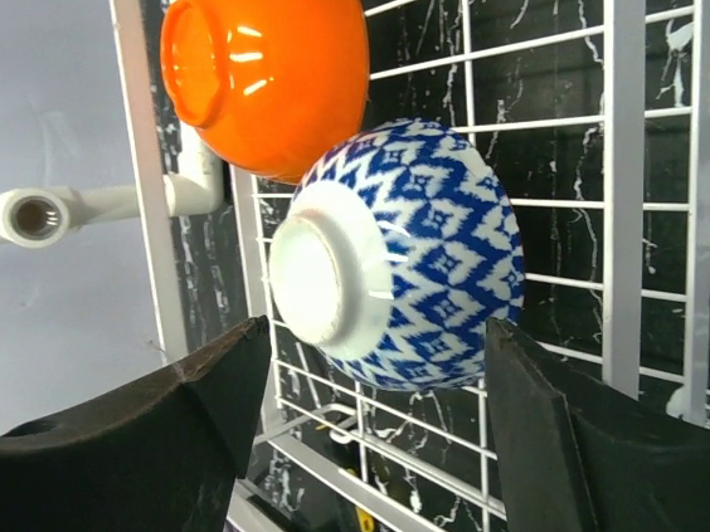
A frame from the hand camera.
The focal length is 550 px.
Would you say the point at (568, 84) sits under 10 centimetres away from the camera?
No
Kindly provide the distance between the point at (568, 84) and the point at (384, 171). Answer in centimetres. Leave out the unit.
9.0
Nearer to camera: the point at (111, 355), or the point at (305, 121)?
point at (305, 121)
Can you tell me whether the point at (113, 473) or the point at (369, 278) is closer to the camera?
point at (113, 473)
